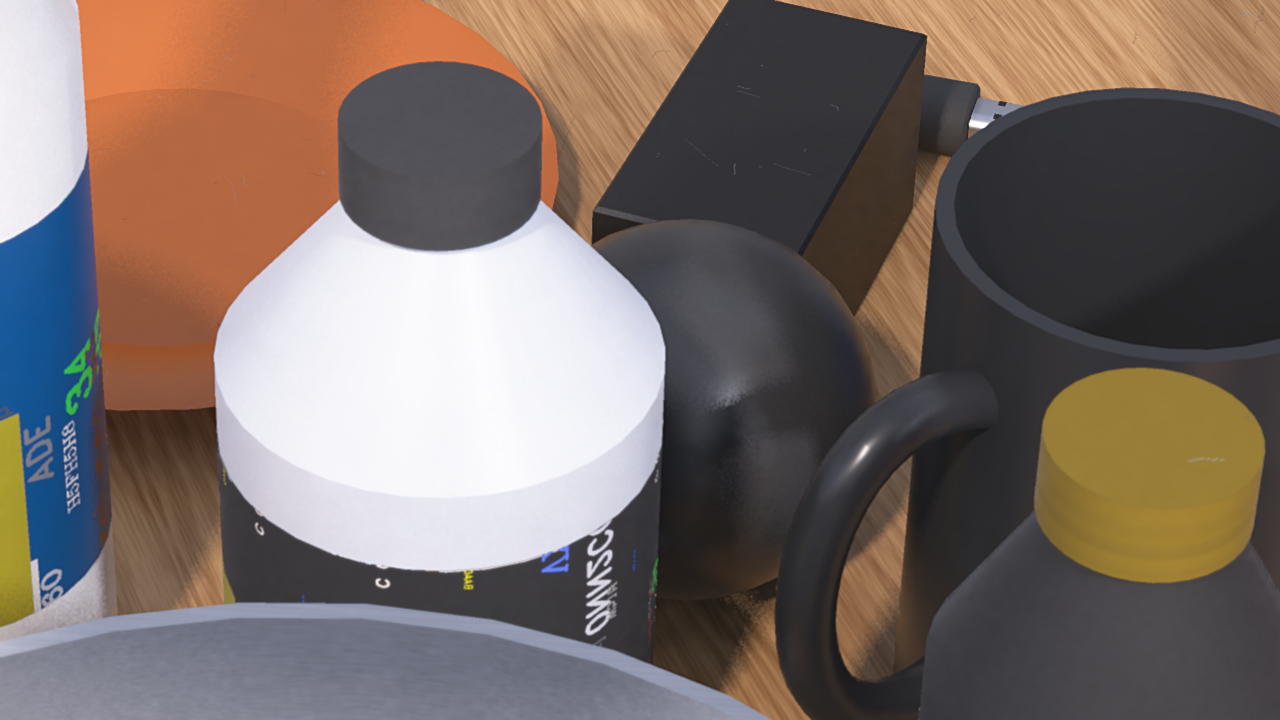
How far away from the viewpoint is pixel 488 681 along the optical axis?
573mm

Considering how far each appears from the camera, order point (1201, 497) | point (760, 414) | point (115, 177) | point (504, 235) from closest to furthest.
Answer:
point (1201, 497) < point (504, 235) < point (760, 414) < point (115, 177)

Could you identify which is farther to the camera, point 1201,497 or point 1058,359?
point 1058,359

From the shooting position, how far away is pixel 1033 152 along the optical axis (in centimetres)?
69.2

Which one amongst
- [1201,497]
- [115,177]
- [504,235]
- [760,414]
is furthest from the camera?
[115,177]

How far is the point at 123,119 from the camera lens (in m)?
0.852

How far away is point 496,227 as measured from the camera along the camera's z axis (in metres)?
0.612

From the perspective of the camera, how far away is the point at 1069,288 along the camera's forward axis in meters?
0.714

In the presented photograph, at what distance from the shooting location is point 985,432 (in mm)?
662

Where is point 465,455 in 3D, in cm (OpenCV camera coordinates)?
(-2.6, 1.4, 61.6)

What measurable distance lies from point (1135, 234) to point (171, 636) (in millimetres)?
211

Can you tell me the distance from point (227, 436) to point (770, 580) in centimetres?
13.6

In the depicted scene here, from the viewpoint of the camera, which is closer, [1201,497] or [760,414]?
[1201,497]

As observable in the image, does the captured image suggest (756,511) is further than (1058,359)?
Yes

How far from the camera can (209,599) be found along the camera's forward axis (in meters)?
0.745

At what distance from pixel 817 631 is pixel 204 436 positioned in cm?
16.4

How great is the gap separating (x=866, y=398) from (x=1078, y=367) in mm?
87

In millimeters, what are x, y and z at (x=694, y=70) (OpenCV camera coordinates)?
(10, -55, 803)

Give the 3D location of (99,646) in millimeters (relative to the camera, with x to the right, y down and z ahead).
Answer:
(-73, 39, 567)

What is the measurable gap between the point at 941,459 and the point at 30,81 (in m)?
0.159

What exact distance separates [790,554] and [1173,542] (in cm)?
10.6

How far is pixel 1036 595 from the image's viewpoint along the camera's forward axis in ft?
1.886

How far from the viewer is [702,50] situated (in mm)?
808
